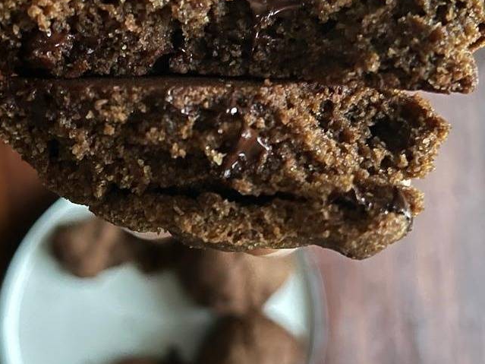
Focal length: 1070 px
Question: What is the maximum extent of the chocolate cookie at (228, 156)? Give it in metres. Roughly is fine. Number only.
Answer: 0.07

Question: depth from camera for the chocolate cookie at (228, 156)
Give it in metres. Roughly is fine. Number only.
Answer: 0.18

